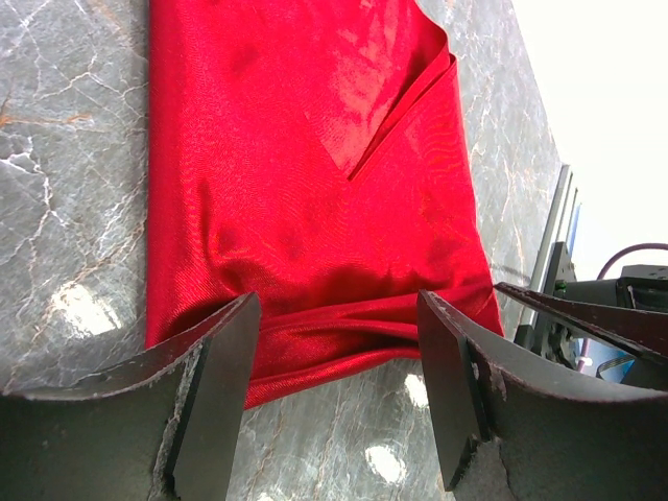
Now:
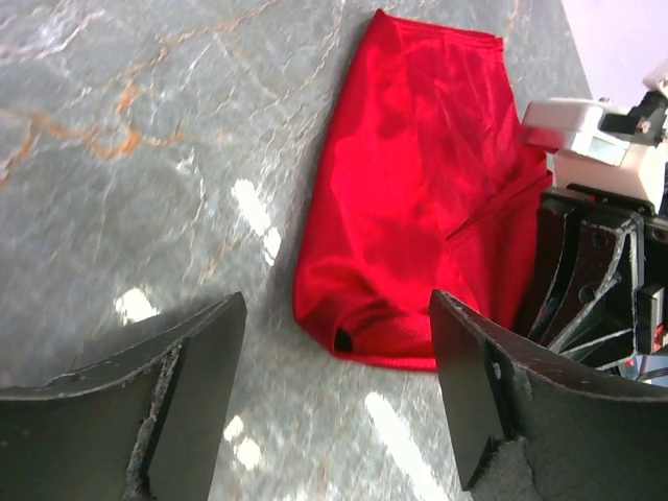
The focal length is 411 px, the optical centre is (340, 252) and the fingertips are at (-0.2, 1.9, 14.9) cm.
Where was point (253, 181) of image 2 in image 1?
[129, 178]
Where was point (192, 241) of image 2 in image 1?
[33, 263]
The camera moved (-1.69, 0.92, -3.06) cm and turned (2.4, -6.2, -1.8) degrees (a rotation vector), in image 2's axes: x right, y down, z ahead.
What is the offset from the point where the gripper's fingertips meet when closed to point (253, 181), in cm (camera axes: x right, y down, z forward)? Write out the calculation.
In image 1: (129, 178)
Lens distortion: small
With the camera's turn undone = (129, 178) rotated by (-2.4, 6.2, 1.8) degrees = (186, 193)
Shift in x = 186 - 253 = -67 px
Pixels from centre = 186 - 340 = -154 px
Depth = (focal length * move right - pixels from centre * move ahead) / shift = (411 * (-1.69) - (-154) * (-3.06)) / (-67) = (-694.59 - 471.24) / (-67) = -1165.83 / (-67) = 17.4 cm
Right of the camera = (x - centre x) * depth / focal length = (253 - 340) * 17.4 / 411 = -3.7 cm
Down from the camera = (y - centre y) * depth / focal length = (181 - 252) * 17.4 / 411 = -3.0 cm
Offset = (right, down, depth) - fingertips = (-3.7, -3.0, 17.4) - (-0.2, 1.9, 14.9) = (-3.5, -4.9, 2.5) cm
Would closing now pinch that exact spot? no
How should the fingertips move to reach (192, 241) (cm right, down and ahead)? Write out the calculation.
In image 1: (33, 263)
Lens distortion: small
With the camera's turn undone = (33, 263) rotated by (-2.4, 6.2, 1.8) degrees = (97, 271)
Shift in x = 97 - 192 = -95 px
Pixels from centre = 97 - 340 = -243 px
Depth = (focal length * move right - pixels from centre * move ahead) / shift = (411 * (-1.69) - (-243) * (-3.06)) / (-95) = (-694.59 - 743.58) / (-95) = -1438.17 / (-95) = 15.1 cm
Right of the camera = (x - centre x) * depth / focal length = (192 - 340) * 15.1 / 411 = -5.4 cm
Down from the camera = (y - centre y) * depth / focal length = (241 - 252) * 15.1 / 411 = -0.4 cm
Offset = (right, down, depth) - fingertips = (-5.4, -0.4, 15.1) - (-0.2, 1.9, 14.9) = (-5.2, -2.3, 0.2) cm
Would closing now pinch that exact spot? no
